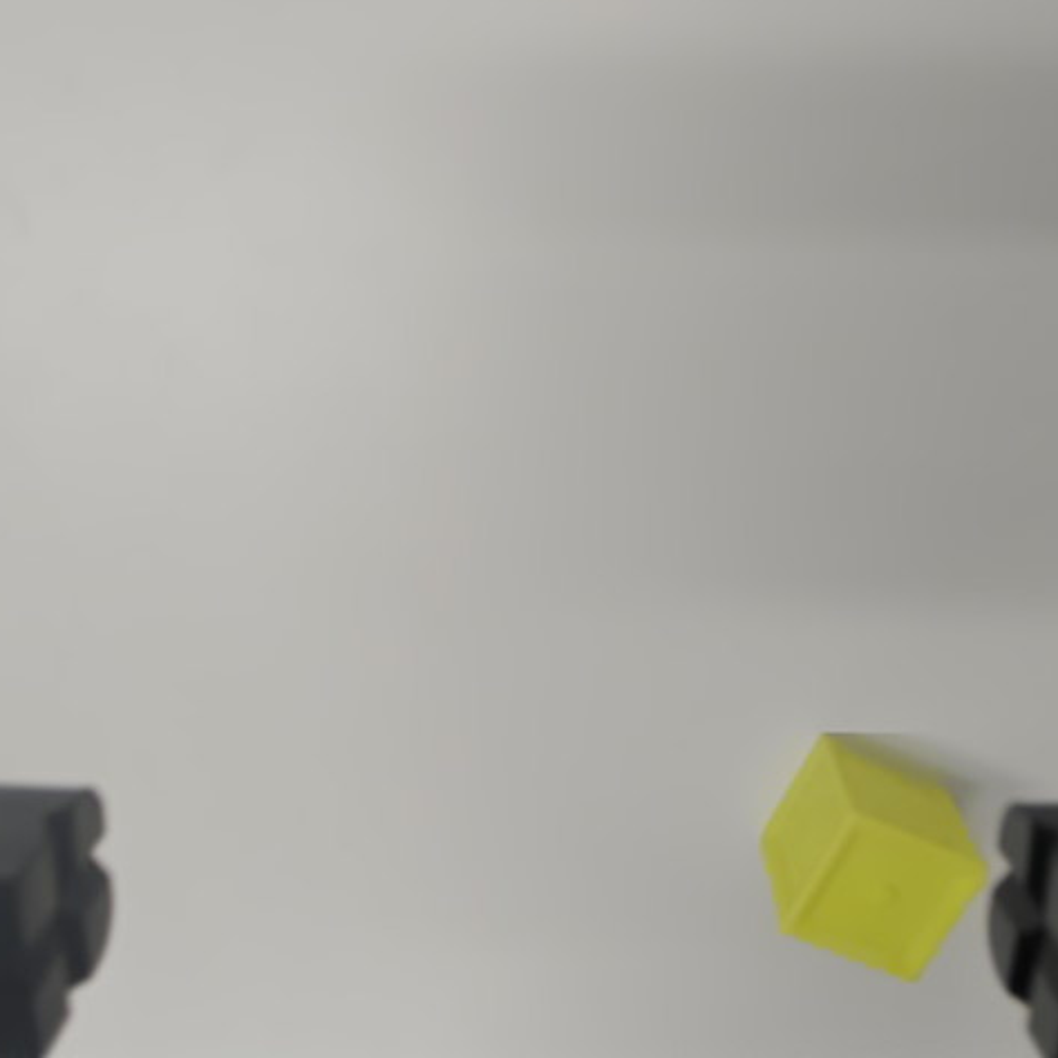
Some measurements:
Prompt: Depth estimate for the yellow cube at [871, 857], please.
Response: That's 0.392 metres.

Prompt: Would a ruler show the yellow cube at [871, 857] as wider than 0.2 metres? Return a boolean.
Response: false

